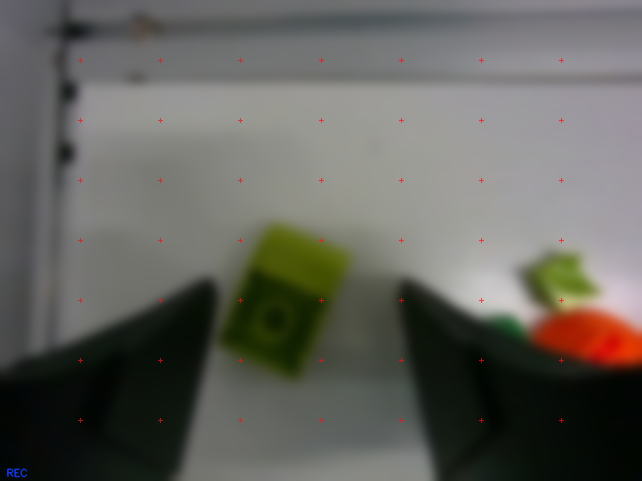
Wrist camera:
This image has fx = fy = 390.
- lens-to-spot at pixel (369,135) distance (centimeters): 15.5
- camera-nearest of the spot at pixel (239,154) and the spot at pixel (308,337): spot at pixel (308,337)
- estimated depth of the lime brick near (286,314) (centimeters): 14.0
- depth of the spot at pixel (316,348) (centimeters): 15.4
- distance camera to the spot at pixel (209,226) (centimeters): 15.9
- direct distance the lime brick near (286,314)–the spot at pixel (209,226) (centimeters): 5.0
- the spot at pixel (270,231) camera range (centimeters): 14.3
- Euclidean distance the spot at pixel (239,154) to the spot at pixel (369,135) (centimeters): 5.3
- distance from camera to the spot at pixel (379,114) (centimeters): 15.5
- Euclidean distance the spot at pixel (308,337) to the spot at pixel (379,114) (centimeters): 8.9
